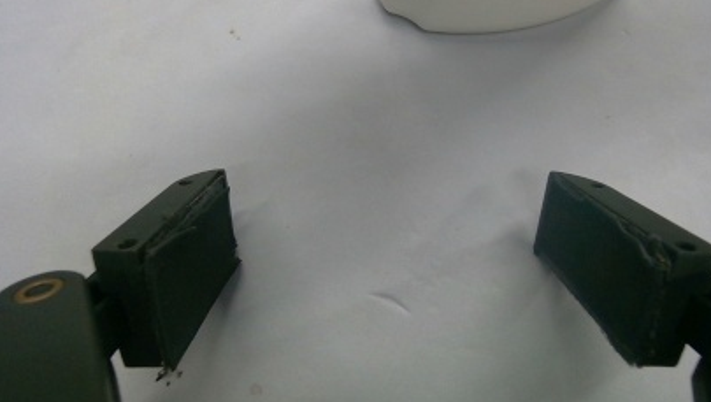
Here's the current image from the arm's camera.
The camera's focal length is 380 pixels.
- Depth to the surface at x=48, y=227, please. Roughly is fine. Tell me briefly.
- 4 inches or so.
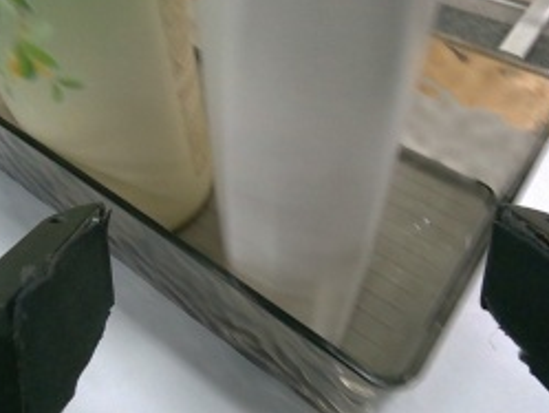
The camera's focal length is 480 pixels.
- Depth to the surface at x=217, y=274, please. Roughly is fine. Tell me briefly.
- 6 inches or so.
